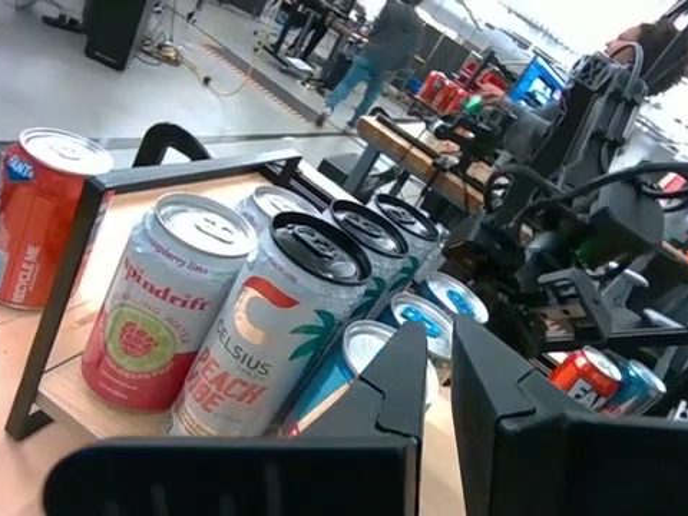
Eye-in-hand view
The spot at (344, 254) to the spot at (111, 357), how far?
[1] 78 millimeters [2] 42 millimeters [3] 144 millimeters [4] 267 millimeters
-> 3
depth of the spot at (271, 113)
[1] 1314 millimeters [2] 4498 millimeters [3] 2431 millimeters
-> 2
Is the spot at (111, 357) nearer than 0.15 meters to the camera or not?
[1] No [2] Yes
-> 1
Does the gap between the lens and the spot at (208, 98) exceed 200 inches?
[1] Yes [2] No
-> 2
